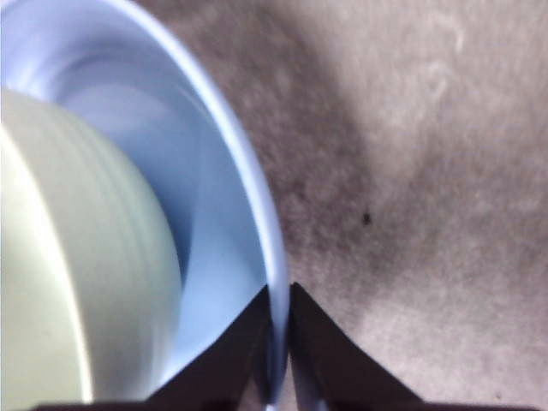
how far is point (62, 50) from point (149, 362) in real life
13.0 cm
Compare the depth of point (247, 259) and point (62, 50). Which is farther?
point (62, 50)
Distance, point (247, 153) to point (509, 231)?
7.6 cm
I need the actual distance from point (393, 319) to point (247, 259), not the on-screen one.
5.2 cm
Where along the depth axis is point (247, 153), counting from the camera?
10.8 cm
